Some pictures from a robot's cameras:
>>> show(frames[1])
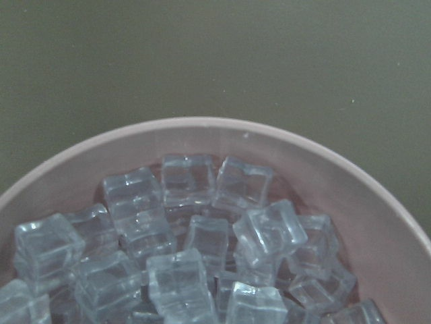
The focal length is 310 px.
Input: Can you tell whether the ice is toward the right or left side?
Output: left
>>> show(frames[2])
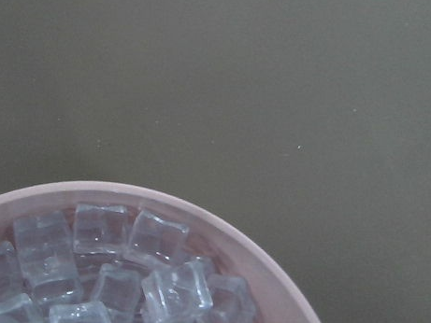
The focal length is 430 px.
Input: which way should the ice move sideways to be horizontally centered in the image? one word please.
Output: right
